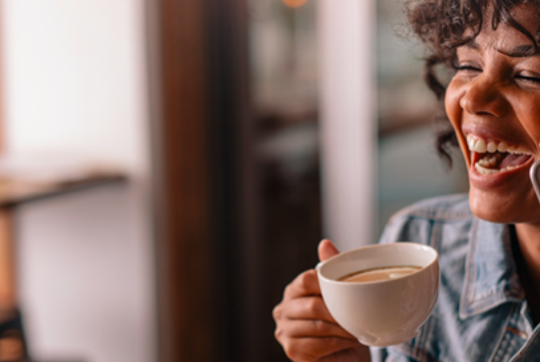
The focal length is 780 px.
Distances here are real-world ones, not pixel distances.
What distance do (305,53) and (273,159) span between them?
0.36 metres

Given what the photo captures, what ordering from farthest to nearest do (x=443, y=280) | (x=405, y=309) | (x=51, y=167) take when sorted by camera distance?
(x=51, y=167), (x=443, y=280), (x=405, y=309)

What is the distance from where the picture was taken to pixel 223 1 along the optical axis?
234 centimetres

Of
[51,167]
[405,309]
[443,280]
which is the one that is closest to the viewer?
[405,309]

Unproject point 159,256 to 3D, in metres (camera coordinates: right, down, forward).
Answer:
(-0.31, 0.21, 2.21)

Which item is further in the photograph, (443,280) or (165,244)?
(165,244)

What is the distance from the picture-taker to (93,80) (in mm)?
2193

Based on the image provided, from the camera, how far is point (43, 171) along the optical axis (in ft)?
6.84

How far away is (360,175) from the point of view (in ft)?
8.03

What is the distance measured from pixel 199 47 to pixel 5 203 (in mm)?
735

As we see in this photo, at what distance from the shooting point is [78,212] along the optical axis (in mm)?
2217

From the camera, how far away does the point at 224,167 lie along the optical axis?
2.38m

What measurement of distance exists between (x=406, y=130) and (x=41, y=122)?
1.11 meters

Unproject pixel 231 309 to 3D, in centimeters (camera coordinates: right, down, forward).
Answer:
(-12, 40, 241)

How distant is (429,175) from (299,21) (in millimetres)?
645

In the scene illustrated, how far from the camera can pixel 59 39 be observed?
2239 mm

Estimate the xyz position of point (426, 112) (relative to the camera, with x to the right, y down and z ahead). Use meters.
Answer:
(0.50, -0.22, 2.46)

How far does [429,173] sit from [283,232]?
505mm

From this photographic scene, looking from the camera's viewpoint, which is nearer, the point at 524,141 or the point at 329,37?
the point at 524,141

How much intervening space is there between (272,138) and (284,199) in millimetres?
202

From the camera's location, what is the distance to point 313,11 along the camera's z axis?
8.15ft

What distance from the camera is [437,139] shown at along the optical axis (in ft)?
3.93

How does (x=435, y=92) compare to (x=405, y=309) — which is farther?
(x=435, y=92)
